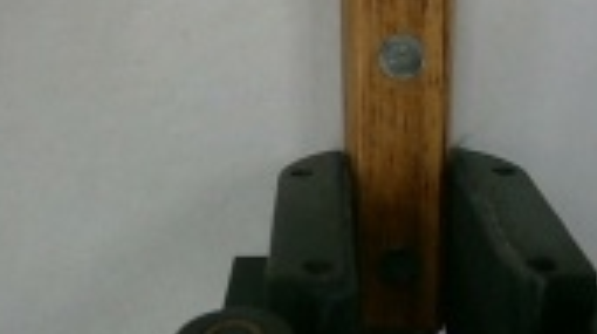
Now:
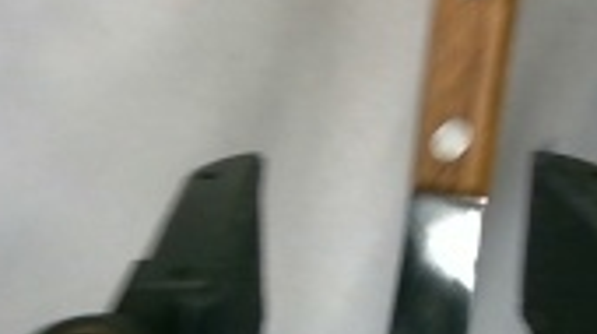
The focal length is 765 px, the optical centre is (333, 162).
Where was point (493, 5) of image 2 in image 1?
moved
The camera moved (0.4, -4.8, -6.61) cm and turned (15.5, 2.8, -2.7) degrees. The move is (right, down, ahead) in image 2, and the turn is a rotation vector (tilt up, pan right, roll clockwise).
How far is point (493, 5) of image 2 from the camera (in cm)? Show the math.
Match in image 1: it moved, so can't triangulate
Depth by eye ≈ 12.5 cm
